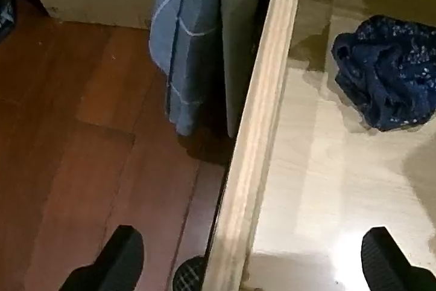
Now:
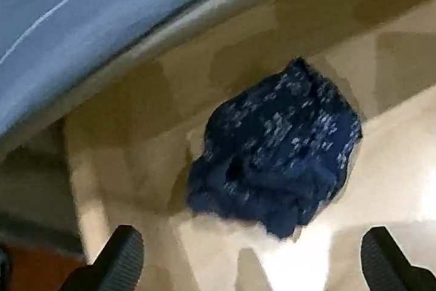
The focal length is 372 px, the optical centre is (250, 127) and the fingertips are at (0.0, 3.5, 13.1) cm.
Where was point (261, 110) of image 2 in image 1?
[414, 37]
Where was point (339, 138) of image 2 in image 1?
out of view
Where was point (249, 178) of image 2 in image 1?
[381, 69]
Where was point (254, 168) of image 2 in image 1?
[389, 65]
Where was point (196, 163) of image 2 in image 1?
[350, 34]
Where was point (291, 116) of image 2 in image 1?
[432, 54]
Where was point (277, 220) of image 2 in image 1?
[380, 110]
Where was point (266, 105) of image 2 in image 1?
[418, 36]
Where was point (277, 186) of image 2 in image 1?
[398, 88]
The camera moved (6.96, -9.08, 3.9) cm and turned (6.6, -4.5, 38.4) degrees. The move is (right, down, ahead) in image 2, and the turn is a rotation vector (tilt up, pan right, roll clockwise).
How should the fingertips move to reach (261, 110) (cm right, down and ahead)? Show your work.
Same point in image 1: (414, 37)
Lens distortion: too large to triangulate
Depth ≈ 19.6 cm
Right of the camera = (x - centre x) * depth / focal length = (261 - 250) * 19.6 / 372 = 0.6 cm
Down from the camera = (y - centre y) * depth / focal length = (110 - 127) * 19.6 / 372 = -0.9 cm
From the fingertips = (right, down, depth) - fingertips = (0.6, -0.9, 19.6) - (0.0, 3.5, 13.1) = (0.6, -4.4, 6.5) cm
Is that point where the fingertips would close? no
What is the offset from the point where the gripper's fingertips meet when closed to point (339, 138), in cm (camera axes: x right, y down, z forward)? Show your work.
Same point in image 1: out of view, so can't triangulate
Depth ≈ 18.9 cm
Right of the camera = (x - centre x) * depth / focal length = (339 - 250) * 18.9 / 372 = 4.5 cm
Down from the camera = (y - centre y) * depth / focal length = (138 - 127) * 18.9 / 372 = 0.6 cm
From the fingertips = (right, down, depth) - fingertips = (4.5, 0.6, 18.9) - (0.0, 3.5, 13.1) = (4.5, -2.9, 5.8) cm
Is that point where the fingertips would close? no
